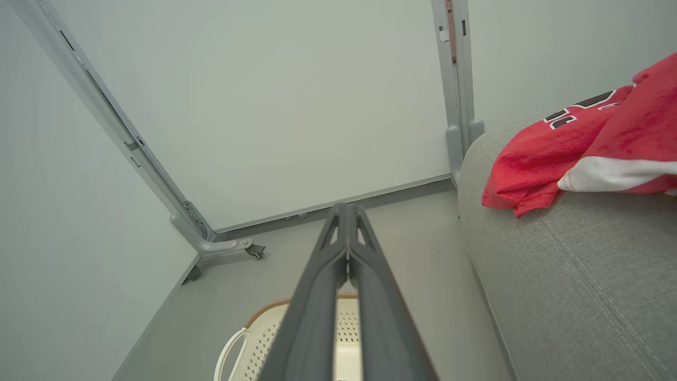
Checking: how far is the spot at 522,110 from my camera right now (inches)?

28.6 inches

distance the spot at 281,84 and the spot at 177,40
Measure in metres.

0.305 metres

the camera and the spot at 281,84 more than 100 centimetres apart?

No

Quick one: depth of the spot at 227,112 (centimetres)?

79.4 centimetres

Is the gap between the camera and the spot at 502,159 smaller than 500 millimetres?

Yes

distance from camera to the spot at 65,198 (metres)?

0.583 metres

